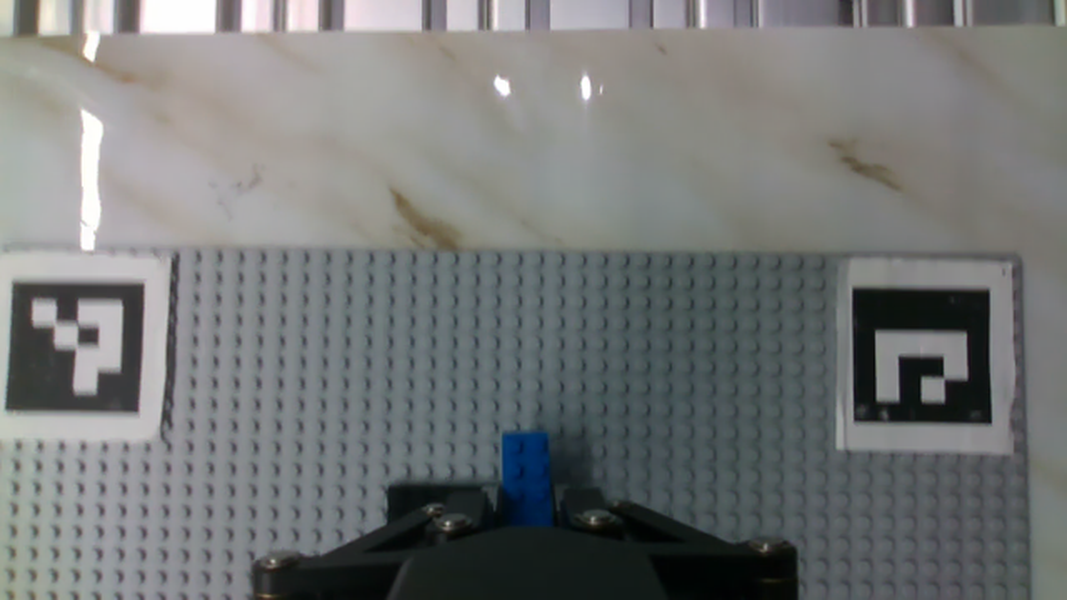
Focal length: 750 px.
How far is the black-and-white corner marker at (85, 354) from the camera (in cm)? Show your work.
Physical size ≈ 6.9 cm
Edges: (85, 254), (85, 439)
Size in the image = 439 - 254 = 185 px
Distance = focal length × physical size / size in the image = 750 × 6.9 / 185 = 28.0 cm
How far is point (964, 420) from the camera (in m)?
0.277
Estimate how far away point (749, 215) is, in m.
0.285
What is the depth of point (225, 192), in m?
0.288
